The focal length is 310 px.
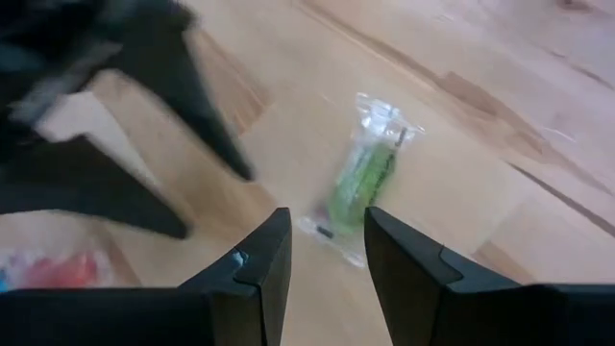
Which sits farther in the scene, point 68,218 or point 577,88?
point 68,218

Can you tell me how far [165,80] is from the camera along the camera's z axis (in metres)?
0.117

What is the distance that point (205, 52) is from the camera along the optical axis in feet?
0.675

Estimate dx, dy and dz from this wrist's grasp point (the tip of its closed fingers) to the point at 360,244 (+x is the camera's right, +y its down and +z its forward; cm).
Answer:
(1.6, 1.7, 4.1)

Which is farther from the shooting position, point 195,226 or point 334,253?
point 195,226

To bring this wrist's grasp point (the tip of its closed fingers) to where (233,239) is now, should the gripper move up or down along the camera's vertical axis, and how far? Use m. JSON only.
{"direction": "down", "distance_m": 0.019}

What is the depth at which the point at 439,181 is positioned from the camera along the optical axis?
0.148m

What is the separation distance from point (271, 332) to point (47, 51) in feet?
0.381

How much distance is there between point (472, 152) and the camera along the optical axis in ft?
0.485

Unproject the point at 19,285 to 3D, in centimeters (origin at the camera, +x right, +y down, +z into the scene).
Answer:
(-17.3, 7.0, 18.8)

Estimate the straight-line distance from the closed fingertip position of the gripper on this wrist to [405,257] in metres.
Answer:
0.037

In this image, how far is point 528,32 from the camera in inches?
6.13

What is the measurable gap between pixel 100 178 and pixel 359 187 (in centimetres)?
11.9

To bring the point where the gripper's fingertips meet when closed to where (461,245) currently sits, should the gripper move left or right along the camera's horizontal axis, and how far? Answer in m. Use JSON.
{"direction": "right", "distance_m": 0.059}

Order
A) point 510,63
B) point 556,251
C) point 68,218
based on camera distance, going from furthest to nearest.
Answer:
point 68,218, point 510,63, point 556,251

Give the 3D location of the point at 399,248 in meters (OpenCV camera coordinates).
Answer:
(0.023, 0.020, 0.078)

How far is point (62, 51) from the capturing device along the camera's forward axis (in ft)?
0.352

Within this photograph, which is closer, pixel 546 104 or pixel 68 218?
pixel 546 104

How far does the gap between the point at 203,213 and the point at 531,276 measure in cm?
16.0

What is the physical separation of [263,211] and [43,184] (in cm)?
9.3

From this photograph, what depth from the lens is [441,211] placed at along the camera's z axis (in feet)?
0.475

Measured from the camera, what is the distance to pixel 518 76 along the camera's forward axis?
0.151m

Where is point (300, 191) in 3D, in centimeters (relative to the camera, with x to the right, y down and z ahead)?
(-0.3, 1.1, 16.4)

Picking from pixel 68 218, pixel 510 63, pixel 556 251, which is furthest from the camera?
pixel 68 218

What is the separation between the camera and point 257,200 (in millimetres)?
169
